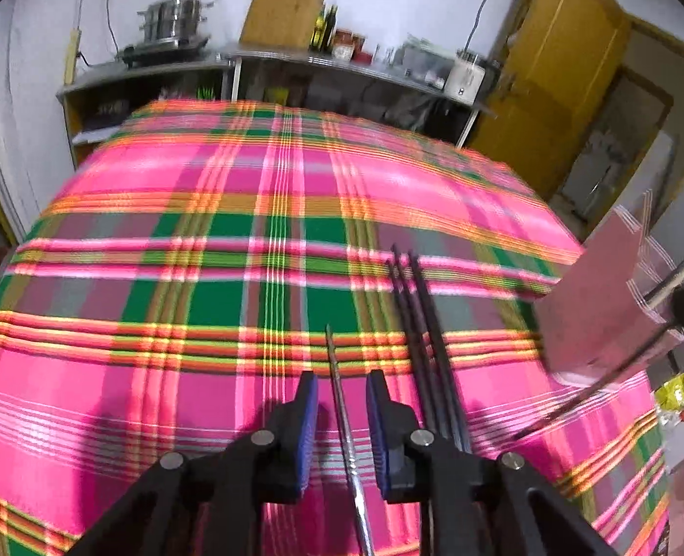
- Which is farther from the spot the photo was taken from, the silver chopstick @ (345, 421) or the plaid-covered counter @ (149, 240)?
- The plaid-covered counter, it's more distant.
- Estimate how far from the lens the spot at pixel (272, 307) is. Use centimeters.
- The spot at pixel (272, 307) sits about 18.9 centimeters away.
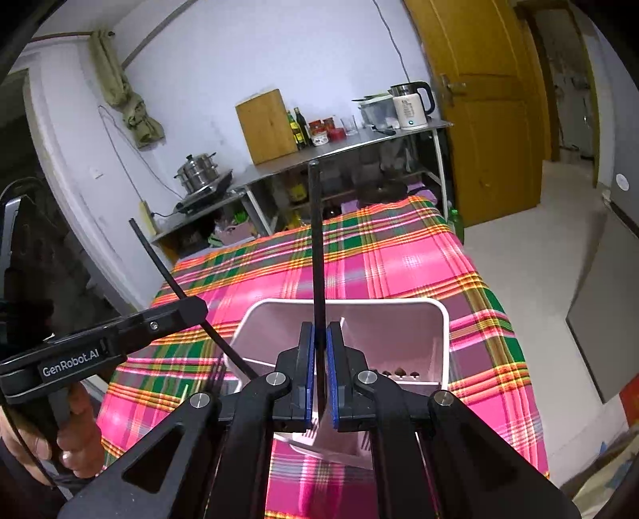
- Which is farther from the spot the photo was taken from, the pink divided bin @ (435, 319) or the spot at pixel (234, 129)?
- The spot at pixel (234, 129), it's more distant.
- Estimate how far from the lens the spot at pixel (427, 210) is. Use centimeters.
- The spot at pixel (427, 210) sits about 45.3 centimeters away.
